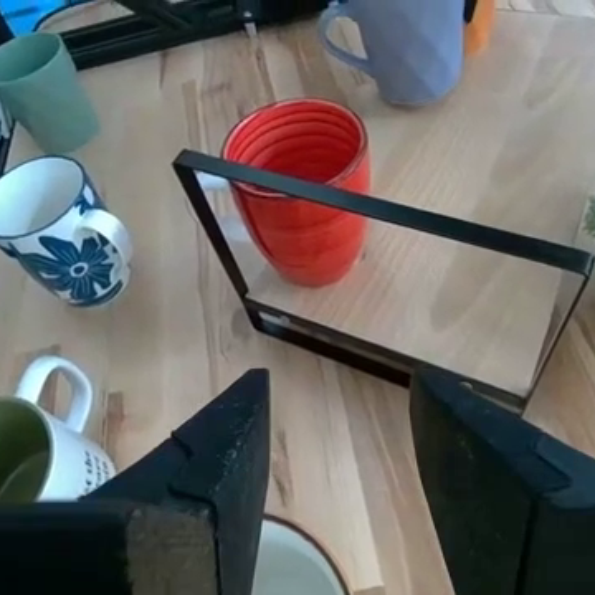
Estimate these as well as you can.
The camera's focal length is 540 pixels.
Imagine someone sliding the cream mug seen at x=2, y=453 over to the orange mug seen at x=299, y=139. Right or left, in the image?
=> right
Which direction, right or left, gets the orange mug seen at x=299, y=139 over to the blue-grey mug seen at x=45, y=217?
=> left
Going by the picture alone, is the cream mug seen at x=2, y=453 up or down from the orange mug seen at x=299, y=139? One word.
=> down
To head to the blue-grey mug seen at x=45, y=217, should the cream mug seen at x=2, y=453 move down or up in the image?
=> up
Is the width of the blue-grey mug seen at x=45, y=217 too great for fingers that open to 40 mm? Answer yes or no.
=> yes
